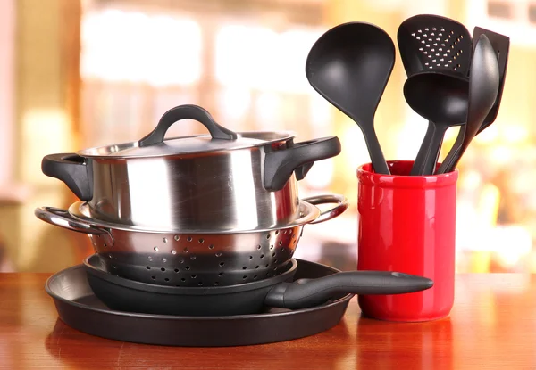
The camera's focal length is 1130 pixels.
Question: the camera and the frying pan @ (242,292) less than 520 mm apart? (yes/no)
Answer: no

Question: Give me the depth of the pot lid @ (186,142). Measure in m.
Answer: 1.062 m

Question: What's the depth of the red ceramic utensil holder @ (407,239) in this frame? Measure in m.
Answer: 1.073 m

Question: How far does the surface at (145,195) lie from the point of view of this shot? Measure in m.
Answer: 0.999 m

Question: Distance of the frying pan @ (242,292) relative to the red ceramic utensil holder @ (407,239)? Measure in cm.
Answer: 17.0 cm

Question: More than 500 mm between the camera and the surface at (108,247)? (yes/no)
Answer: yes

